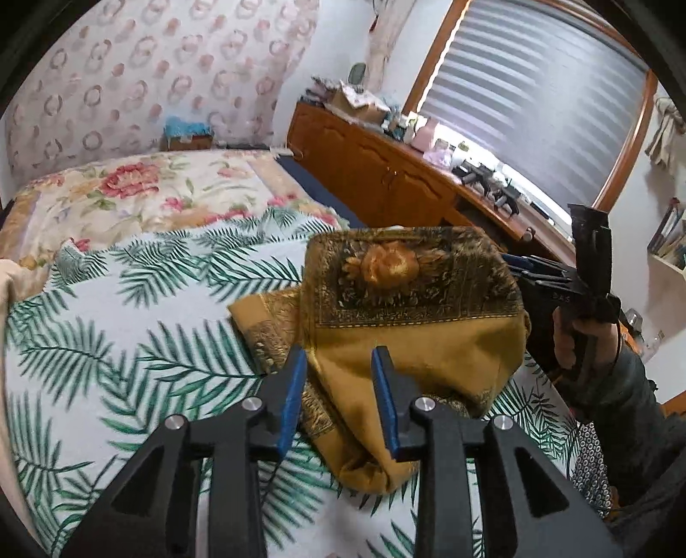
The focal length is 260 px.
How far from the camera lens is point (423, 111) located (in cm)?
154.0

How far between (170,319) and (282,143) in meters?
2.20

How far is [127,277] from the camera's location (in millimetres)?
185

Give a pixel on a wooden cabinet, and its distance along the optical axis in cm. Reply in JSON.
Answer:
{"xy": [385, 172], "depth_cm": 138.8}

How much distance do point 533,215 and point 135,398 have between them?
166.0 centimetres

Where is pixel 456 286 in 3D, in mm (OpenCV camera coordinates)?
(79, 1, 169)

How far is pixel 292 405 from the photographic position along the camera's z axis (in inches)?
3.24

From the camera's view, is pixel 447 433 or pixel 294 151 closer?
pixel 447 433

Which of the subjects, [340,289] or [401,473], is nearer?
[401,473]

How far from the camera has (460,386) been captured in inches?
6.10

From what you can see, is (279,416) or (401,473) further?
(401,473)

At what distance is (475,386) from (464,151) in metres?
1.60

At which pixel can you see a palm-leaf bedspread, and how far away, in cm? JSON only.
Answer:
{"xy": [128, 344], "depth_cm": 14.8}

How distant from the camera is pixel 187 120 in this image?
4.343 feet

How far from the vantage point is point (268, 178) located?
3.370 ft

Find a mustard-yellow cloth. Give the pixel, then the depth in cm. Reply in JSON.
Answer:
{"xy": [411, 317], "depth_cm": 17.0}

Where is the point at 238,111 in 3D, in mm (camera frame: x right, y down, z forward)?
(-748, -1261, 1505)

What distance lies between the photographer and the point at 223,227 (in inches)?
25.96

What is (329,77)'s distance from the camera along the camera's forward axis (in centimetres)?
171.1

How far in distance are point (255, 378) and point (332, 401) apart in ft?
0.20
